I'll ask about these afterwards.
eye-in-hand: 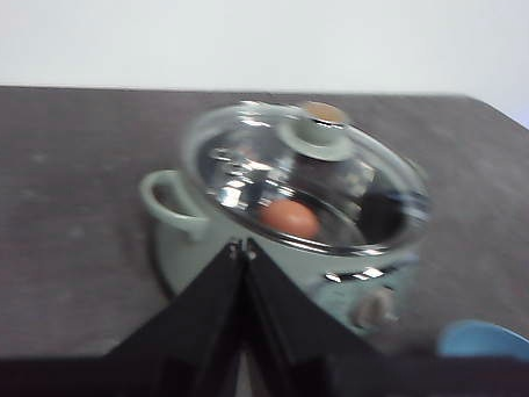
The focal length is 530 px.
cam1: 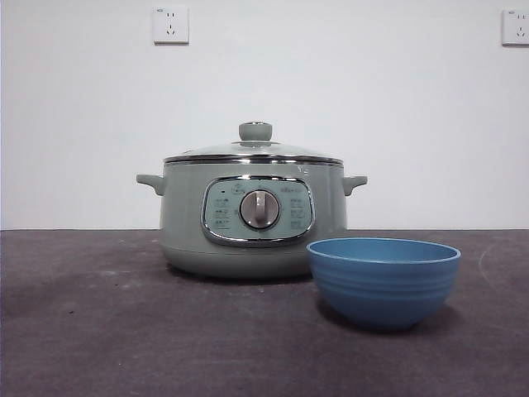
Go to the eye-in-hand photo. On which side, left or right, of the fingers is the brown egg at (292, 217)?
Right

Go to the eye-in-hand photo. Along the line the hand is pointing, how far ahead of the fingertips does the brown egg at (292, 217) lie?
13.5 inches

